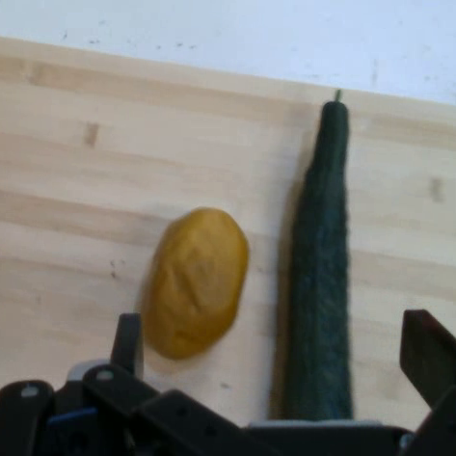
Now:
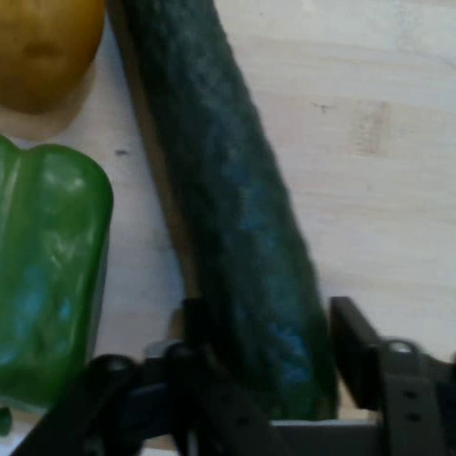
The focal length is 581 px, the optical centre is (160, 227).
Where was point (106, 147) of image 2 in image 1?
[214, 382]
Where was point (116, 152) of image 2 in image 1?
[221, 386]
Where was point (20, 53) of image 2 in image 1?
[181, 334]
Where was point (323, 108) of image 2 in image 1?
[363, 364]
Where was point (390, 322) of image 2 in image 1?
out of view
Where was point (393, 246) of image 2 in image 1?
out of view
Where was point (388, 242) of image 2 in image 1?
out of view
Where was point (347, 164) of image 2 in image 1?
[381, 406]
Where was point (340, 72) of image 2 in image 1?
[373, 340]
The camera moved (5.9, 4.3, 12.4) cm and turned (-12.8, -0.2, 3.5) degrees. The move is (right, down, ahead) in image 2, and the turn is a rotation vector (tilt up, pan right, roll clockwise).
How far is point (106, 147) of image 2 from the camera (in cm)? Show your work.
In image 1: (214, 382)
Lens distortion: small
With the camera's turn undone = (214, 382) rotated by (12.8, 0.2, -3.5) degrees = (219, 245)
Shift in x = 219 - 106 = 113 px
Pixels from centre = 219 - 160 = 59 px
Depth = (focal length × move right - pixels from centre × move ahead) / shift = (581 × 5.9 - 59 × 12.4) / 113 = (3427.9 - 731.6) / 113 = 2696.3 / 113 = 23.9 cm
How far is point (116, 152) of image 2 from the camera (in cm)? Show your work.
In image 1: (221, 386)
Lens distortion: small
With the camera's turn undone = (221, 386) rotated by (12.8, 0.2, -3.5) degrees = (226, 249)
Shift in x = 226 - 116 = 110 px
Pixels from centre = 226 - 160 = 66 px
Depth = (focal length × move right - pixels from centre × move ahead) / shift = (581 × 5.9 - 66 × 12.4) / 110 = (3427.9 - 818.4) / 110 = 2609.5 / 110 = 23.7 cm
